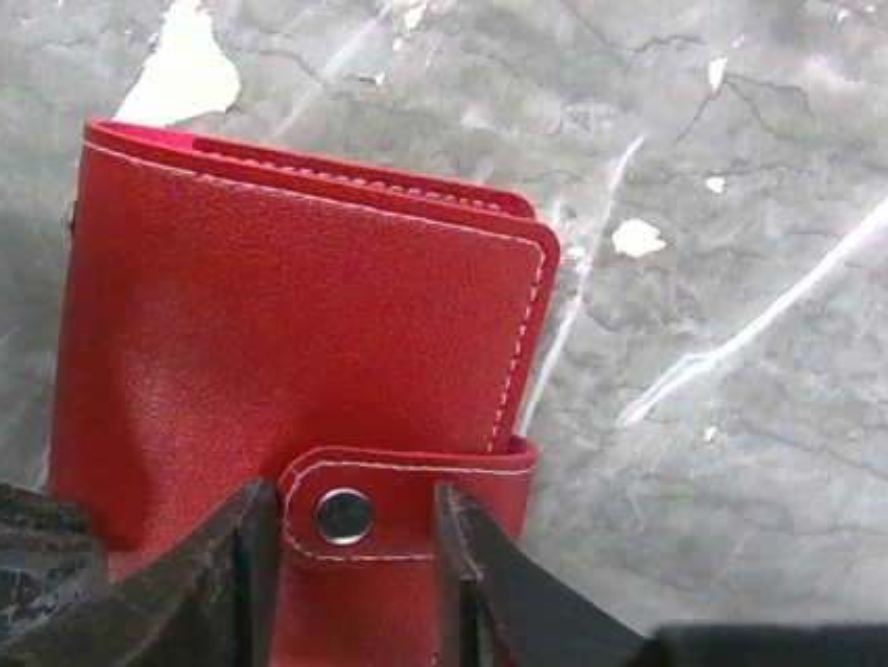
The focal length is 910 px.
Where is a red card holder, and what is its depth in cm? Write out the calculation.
Position in the image: (306, 306)
Opposite edges: (54, 420), (528, 488)
Size in pixels = sqrt((528 - 54)**2 + (488 - 420)**2) = 479 px
Physical size ~ 8.0 cm
Depth = focal length * physical size / size in pixels = 910 * 8.0 / 479 = 15.2 cm
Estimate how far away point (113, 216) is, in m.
0.138
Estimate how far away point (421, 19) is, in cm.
14.5
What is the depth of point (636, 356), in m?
0.160
